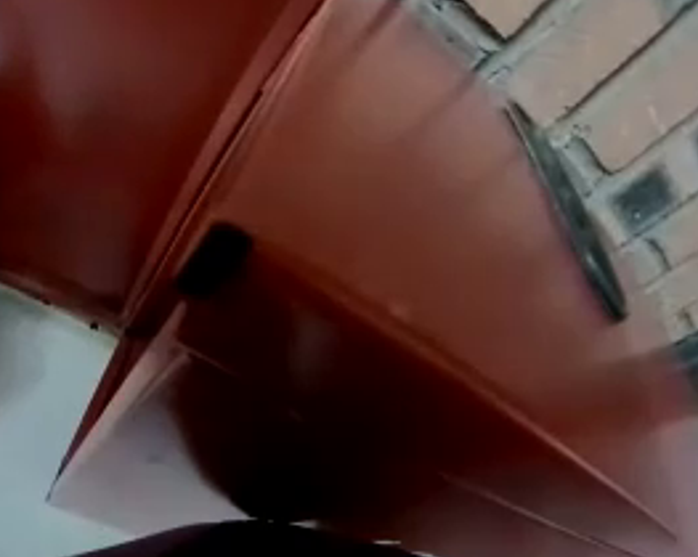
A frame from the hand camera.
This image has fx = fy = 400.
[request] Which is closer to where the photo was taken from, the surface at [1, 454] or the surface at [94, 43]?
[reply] the surface at [94, 43]
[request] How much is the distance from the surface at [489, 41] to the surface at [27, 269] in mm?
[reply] 410 millimeters
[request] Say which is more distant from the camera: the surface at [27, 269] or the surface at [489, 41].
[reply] the surface at [27, 269]
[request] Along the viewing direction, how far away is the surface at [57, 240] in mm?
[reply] 281 millimeters
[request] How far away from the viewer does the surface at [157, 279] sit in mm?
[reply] 282 millimeters
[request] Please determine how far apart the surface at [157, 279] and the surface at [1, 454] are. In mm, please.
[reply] 241 millimeters
